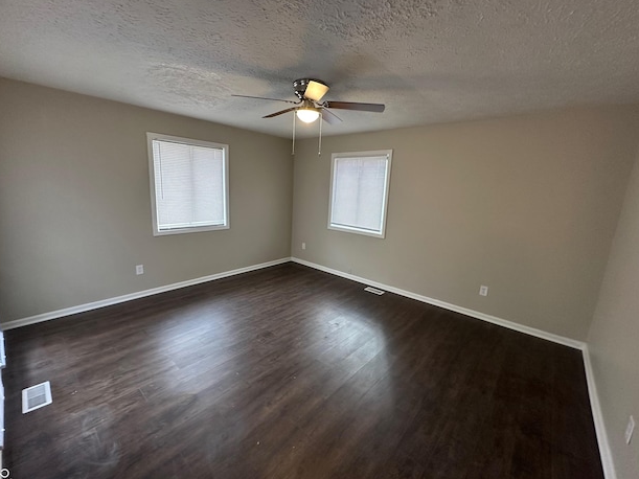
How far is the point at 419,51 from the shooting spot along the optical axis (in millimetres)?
1679

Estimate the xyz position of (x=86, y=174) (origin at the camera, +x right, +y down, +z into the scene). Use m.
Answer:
(-2.57, -0.72, 2.87)

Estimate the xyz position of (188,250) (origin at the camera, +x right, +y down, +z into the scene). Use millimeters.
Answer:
(-1957, 163, 3928)

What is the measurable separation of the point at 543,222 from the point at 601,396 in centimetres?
163

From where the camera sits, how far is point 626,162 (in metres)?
2.44

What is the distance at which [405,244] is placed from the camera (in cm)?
393

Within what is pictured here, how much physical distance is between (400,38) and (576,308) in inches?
124

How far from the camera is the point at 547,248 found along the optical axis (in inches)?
113

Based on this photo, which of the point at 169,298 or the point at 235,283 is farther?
the point at 235,283

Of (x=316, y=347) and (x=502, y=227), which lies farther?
(x=502, y=227)

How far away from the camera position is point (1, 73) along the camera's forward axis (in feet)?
7.37

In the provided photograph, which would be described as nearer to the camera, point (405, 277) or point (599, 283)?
point (599, 283)

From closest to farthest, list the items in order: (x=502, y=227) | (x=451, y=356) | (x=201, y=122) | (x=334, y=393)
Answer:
(x=334, y=393) → (x=451, y=356) → (x=502, y=227) → (x=201, y=122)

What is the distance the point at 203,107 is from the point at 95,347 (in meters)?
2.74

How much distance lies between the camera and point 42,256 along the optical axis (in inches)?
107

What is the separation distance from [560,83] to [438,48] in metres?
1.17

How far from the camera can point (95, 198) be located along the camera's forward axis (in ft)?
9.74

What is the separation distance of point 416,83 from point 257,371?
272 cm

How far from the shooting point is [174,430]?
1.67 metres

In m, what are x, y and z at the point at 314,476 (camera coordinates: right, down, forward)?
(-0.03, 1.29, 1.46)

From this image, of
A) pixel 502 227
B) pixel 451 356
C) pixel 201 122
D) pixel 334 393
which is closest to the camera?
pixel 334 393

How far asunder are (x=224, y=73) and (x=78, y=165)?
2033 millimetres

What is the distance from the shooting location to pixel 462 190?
336cm
